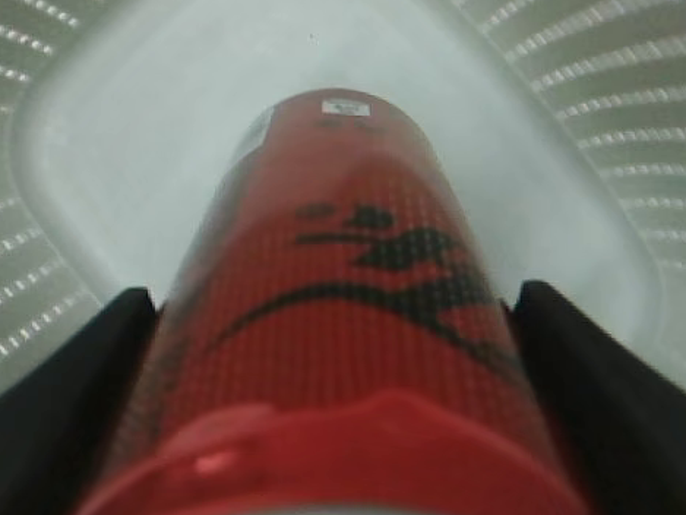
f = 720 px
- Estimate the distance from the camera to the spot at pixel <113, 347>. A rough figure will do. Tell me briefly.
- Roughly 10 cm from the viewpoint.
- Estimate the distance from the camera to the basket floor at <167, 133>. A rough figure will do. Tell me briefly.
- Roughly 21 cm from the viewpoint.
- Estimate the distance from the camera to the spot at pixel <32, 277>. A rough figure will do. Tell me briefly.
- Roughly 21 cm from the viewpoint.
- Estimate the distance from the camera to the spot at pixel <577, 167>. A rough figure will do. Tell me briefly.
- Roughly 21 cm from the viewpoint.
